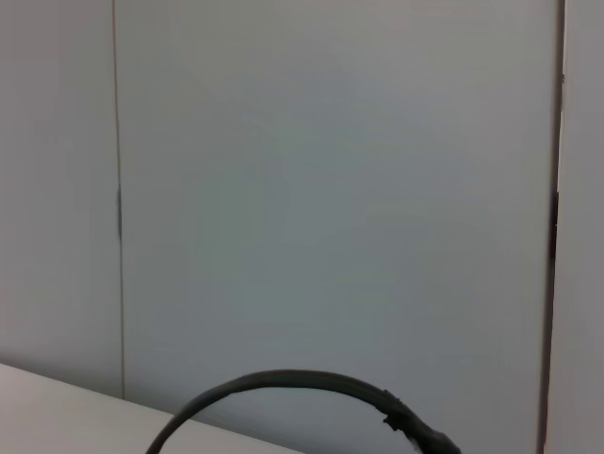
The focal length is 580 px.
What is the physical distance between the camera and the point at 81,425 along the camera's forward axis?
1.659 ft

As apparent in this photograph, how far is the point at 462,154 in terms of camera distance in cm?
39.3

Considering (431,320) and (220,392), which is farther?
(220,392)

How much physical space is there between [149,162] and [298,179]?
0.528 ft

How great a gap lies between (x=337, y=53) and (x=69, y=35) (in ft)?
0.96

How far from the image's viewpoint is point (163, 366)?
553 millimetres

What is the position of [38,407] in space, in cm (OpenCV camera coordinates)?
(-24.3, 16.7, 54.4)

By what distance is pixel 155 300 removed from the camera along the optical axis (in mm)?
551

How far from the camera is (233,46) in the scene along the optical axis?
1.577 ft

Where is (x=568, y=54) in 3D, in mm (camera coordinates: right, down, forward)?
(162, -105, 355)

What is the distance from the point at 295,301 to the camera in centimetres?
47.2

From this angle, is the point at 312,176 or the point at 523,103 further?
the point at 312,176

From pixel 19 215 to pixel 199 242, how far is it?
24.2 centimetres

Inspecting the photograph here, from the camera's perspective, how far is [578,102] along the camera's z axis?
0.35 meters

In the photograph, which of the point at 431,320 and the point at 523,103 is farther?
the point at 431,320

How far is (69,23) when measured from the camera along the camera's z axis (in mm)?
569

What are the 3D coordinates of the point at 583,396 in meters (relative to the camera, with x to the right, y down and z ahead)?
(0.178, 0.107, 0.368)

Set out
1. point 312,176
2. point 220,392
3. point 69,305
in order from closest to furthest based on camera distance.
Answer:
point 312,176
point 220,392
point 69,305

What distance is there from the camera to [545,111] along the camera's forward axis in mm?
364

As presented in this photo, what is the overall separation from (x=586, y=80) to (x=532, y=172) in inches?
2.44

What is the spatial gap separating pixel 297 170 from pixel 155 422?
0.834 ft

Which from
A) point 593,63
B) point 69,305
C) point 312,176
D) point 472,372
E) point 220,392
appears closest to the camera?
point 593,63

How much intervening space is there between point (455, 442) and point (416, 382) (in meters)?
0.05
